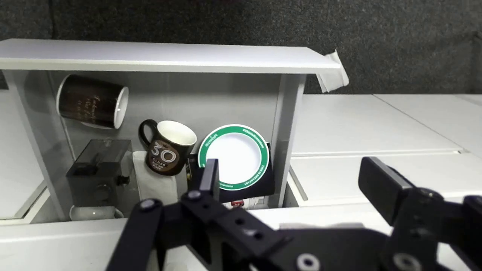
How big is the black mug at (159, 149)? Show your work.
Physical span ≈ 11.9 cm
Edges: (150, 168), (174, 121)
Apparent span = √((174 - 150)² + (168 - 121)²) = 53 px
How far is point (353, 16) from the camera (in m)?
1.182
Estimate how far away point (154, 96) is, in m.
0.567
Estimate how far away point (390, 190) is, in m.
0.127
